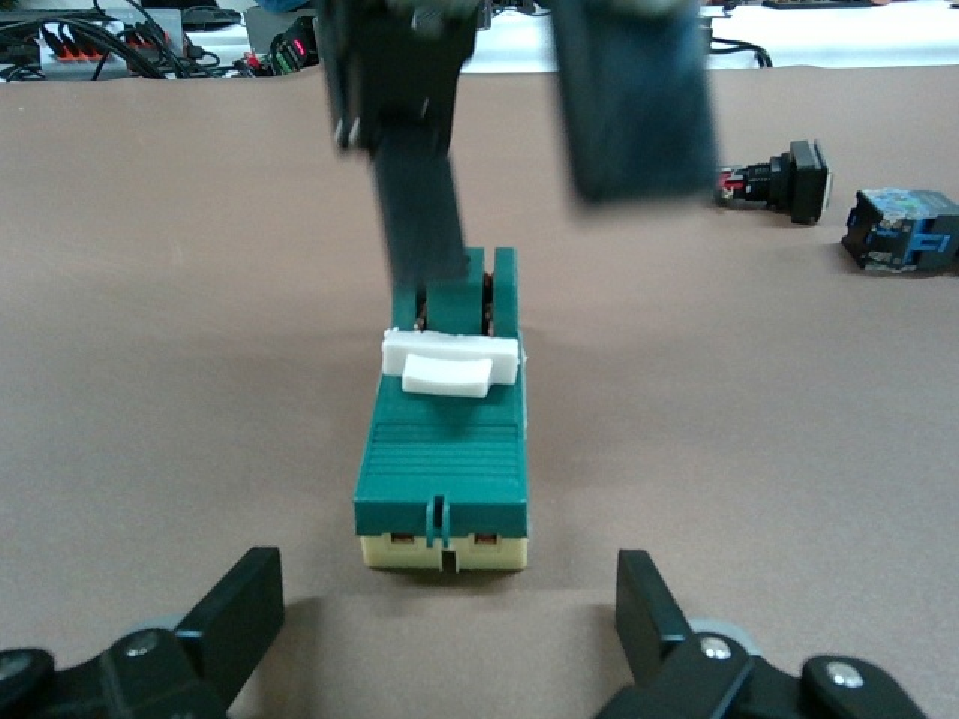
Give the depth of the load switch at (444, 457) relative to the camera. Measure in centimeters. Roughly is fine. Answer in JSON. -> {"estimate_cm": 15}
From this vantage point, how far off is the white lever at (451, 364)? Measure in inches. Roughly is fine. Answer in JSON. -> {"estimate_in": 6}
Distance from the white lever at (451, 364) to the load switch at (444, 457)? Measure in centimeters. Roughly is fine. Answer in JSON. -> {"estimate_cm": 3}
